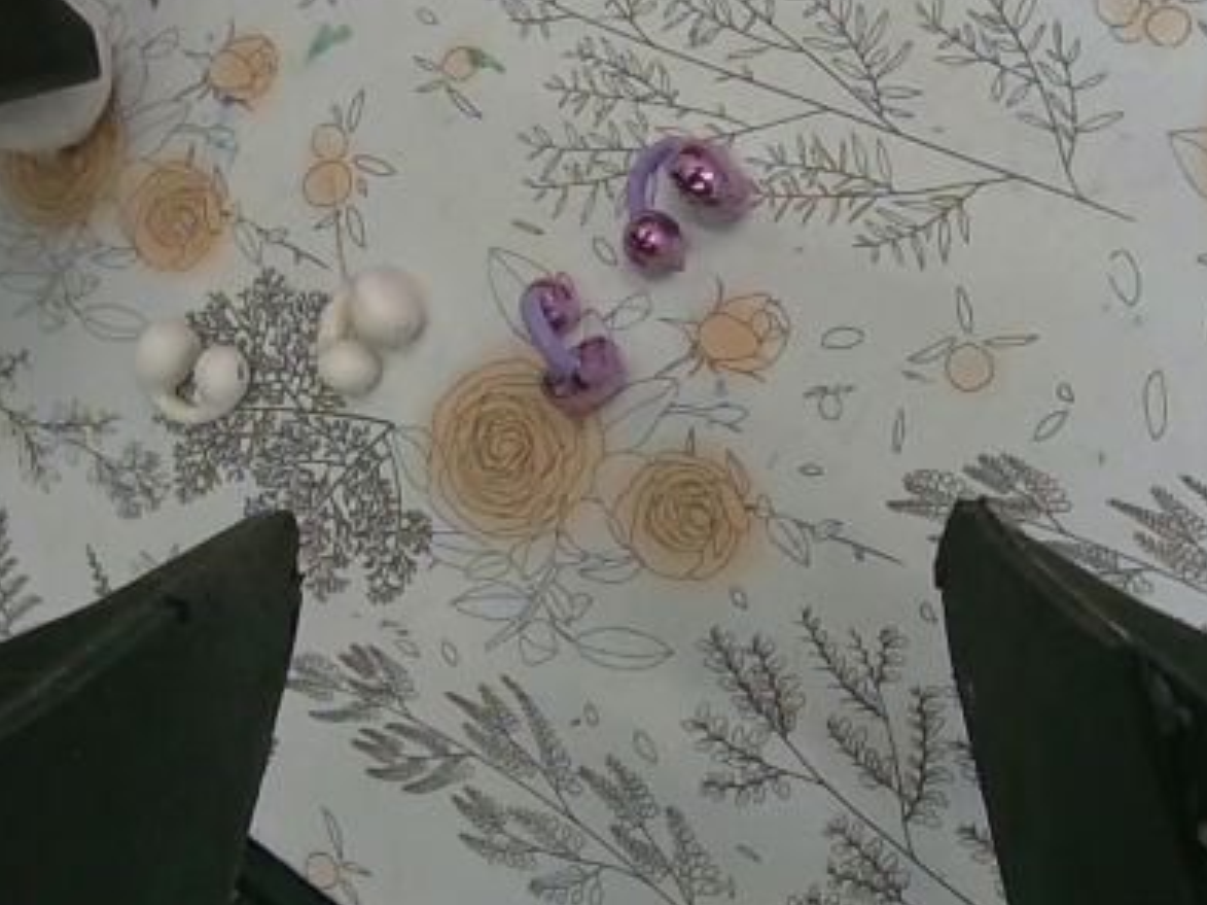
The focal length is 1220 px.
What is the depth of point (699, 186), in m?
0.243
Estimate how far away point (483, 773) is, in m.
0.261
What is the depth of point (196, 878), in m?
0.114
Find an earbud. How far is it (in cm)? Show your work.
Location: (174, 356)
Edges: (137, 351), (239, 402)
Apparent size = √((239 - 137)² + (402 - 351)²) = 114 px
Real size ≈ 2.7 cm
Distance = focal length · real size / apparent size = 1220 · 2.7 / 114 = 28.9 cm
